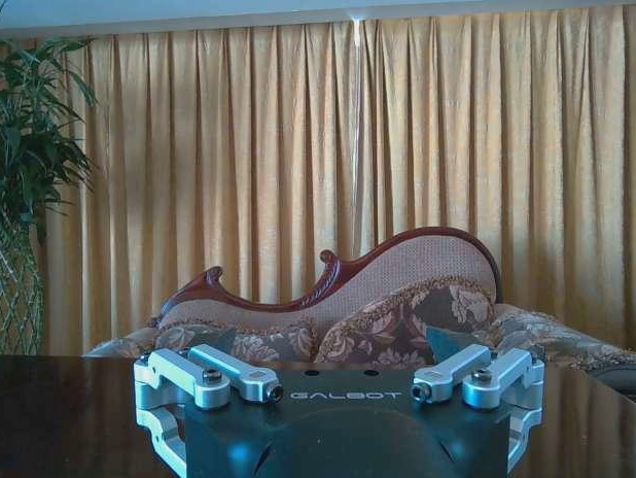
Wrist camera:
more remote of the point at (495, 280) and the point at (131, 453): point at (495, 280)
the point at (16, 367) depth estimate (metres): 0.77
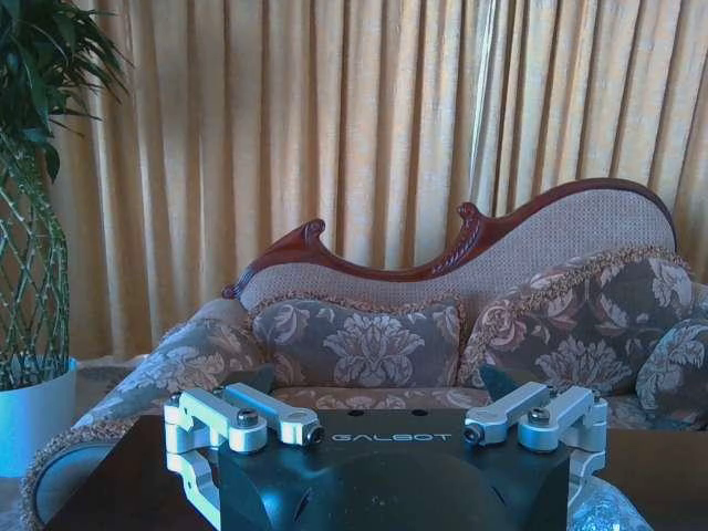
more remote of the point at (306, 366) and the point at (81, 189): point at (81, 189)
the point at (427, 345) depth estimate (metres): 1.40
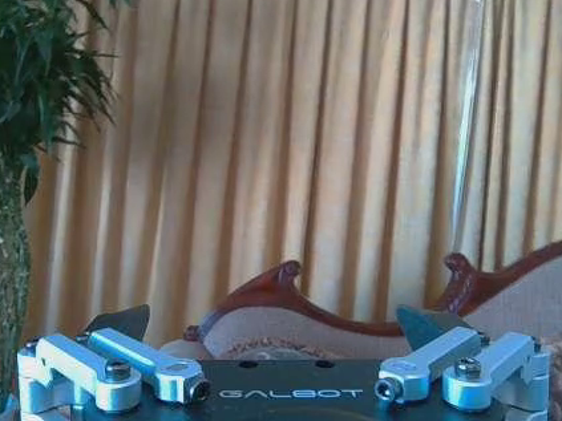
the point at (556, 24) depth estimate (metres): 2.36
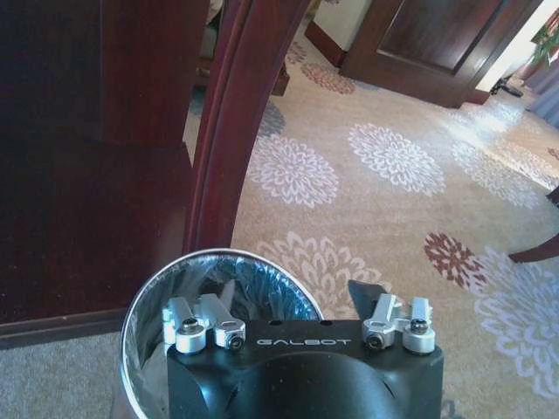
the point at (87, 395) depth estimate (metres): 0.52
